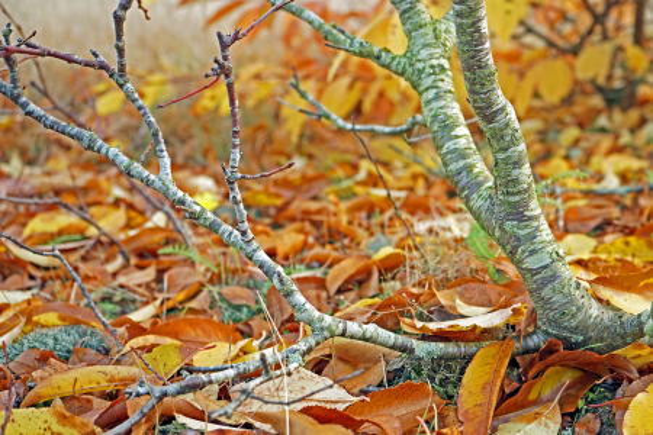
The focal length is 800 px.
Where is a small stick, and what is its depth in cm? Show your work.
Position in the image: (388, 190)
Endpoints: (351, 116), (425, 261)
Span in pixels = √((425 − 351)² + (261 − 116)²) = 163 px
Actual span ≈ 14.1 cm
Depth = focal length × actual span / span in pixels = 800 × 14.1 / 163 = 69.2 cm
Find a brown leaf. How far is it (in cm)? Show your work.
Position in the image: (586, 363)
Endpoints: (534, 364), (636, 370)
Span in pixels = √((636 − 534)² + (370 − 364)²) = 102 px
Actual span ≈ 6.8 cm
Depth = focal length × actual span / span in pixels = 800 × 6.8 / 102 = 53.3 cm
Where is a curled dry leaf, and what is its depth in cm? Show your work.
Position in the image: (467, 324)
Endpoints: (407, 331), (524, 315)
Span in pixels = √((524 − 407)² + (331 − 315)²) = 118 px
Actual span ≈ 8.1 cm
Depth = focal length × actual span / span in pixels = 800 × 8.1 / 118 = 54.9 cm
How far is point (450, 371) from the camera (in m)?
0.563
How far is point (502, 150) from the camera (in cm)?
50.4
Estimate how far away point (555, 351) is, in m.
0.549
